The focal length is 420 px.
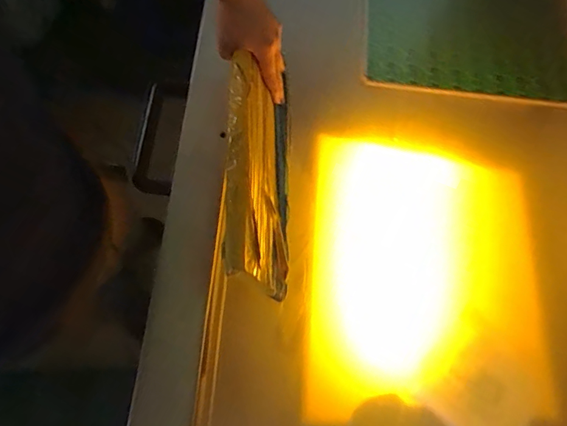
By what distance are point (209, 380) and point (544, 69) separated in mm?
764

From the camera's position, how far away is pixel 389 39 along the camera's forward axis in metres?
0.76

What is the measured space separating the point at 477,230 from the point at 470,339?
0.25m

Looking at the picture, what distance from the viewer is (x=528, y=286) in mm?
853

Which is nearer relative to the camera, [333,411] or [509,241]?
[333,411]

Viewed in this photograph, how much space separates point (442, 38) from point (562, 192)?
40.0 cm

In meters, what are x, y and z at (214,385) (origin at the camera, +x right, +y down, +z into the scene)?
(-0.087, 0.216, 0.524)

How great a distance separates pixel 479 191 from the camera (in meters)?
0.94

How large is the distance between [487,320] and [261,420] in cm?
47.8

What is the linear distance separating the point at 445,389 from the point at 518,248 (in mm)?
358

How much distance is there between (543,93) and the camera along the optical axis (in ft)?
2.38

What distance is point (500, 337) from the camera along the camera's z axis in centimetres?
79.6

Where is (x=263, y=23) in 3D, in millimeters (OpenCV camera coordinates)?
(-27, -257, 574)

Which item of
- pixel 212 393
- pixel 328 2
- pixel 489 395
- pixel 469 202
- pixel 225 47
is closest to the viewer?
pixel 212 393

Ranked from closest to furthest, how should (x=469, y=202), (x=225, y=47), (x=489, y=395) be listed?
(x=225, y=47), (x=489, y=395), (x=469, y=202)

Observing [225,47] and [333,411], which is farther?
[333,411]

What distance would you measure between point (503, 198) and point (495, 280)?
0.605 feet

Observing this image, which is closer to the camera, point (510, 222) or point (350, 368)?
point (350, 368)

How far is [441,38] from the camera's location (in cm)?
78.3

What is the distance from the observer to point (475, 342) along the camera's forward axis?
2.569 ft

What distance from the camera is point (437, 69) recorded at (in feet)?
2.42

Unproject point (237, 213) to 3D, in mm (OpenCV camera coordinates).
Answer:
(-53, 1, 485)

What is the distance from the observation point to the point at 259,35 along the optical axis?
0.58 metres
